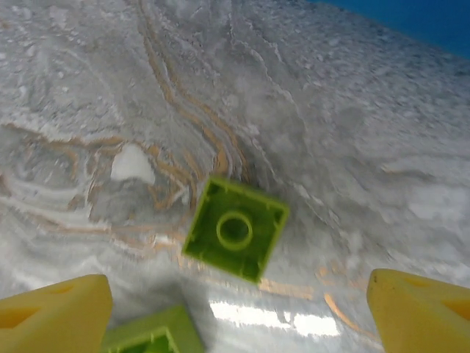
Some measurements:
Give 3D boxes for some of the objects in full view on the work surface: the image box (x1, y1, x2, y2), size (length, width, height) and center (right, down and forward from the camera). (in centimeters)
1. green plastic toy brick: [182, 176, 289, 283]; [3.2, 3.2, 2.3]; [0.1, 1.9, 11.6] cm

